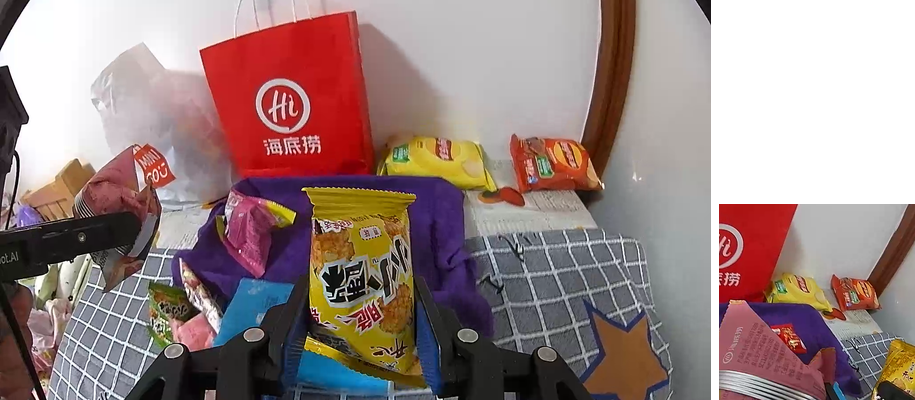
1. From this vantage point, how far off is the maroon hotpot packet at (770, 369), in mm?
82 mm
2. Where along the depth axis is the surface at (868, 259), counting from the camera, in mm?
697 mm
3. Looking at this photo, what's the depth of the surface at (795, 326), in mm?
434 mm
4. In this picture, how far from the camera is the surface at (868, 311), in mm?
819 mm
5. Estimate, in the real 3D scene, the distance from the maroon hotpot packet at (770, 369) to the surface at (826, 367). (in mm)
42 mm
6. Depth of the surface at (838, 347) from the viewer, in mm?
400 mm
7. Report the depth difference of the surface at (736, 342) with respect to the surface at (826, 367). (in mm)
-26 mm
